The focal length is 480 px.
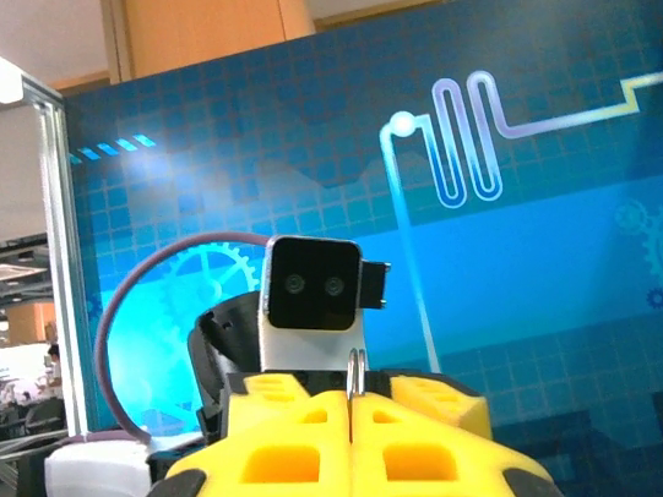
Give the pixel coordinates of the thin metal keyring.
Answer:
(354,372)

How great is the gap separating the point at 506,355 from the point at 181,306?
0.486 m

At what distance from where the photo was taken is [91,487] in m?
0.391

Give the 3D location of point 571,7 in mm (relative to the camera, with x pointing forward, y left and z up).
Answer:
(716, -370, 371)

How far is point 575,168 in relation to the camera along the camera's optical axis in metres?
0.693

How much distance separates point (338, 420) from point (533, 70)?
0.767m

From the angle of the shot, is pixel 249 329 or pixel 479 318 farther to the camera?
pixel 479 318

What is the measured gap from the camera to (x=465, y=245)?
69.9 cm

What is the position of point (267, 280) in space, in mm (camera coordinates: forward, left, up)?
(214, 28, -14)

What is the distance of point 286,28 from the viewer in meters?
1.589

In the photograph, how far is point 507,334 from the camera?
2.231 ft

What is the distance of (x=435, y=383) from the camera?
0.189 metres

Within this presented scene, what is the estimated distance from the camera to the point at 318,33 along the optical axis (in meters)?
0.754

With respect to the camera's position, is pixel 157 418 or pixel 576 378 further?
pixel 157 418

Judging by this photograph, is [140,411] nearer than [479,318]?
No

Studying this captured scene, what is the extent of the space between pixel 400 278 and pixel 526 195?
0.223 meters

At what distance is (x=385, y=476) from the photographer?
6.3 cm

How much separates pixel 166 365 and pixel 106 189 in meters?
0.298
